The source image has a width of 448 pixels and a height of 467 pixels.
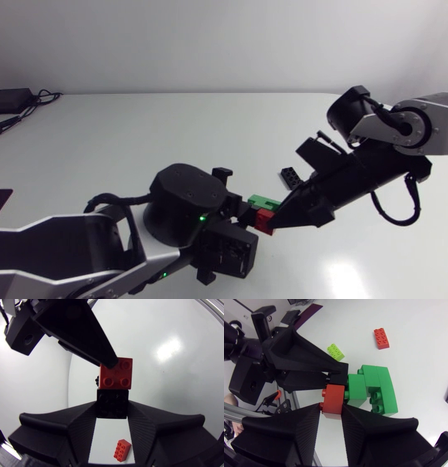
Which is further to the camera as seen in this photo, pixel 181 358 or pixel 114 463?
pixel 114 463

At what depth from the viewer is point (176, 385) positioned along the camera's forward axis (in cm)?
17.9

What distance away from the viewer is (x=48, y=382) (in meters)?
0.719

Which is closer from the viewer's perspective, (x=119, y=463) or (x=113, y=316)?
(x=119, y=463)

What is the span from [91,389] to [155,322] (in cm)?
35.7

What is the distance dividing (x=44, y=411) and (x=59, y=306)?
0.756 metres

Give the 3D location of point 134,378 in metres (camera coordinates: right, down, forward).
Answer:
(0.058, -0.012, 0.272)

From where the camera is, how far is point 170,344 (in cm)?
19.6

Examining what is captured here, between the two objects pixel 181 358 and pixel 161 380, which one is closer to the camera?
pixel 181 358

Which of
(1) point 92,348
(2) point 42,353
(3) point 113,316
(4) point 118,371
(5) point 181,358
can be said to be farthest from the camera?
(2) point 42,353

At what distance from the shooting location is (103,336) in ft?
0.245

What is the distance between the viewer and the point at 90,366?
1.633ft

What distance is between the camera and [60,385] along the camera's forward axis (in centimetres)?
77.8

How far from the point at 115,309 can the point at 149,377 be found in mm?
369

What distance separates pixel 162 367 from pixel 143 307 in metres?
0.217

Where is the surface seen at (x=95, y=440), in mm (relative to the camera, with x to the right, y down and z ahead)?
(-66, 230, 375)

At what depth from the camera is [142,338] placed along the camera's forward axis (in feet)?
0.862

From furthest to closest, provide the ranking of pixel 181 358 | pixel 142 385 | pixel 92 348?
pixel 142 385, pixel 181 358, pixel 92 348

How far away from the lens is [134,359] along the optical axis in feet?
0.919

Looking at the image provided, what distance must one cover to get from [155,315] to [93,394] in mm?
364

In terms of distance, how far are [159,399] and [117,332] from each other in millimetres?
279

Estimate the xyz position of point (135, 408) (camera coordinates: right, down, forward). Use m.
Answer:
(0.019, 0.020, 0.083)

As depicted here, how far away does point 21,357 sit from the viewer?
61.3 centimetres
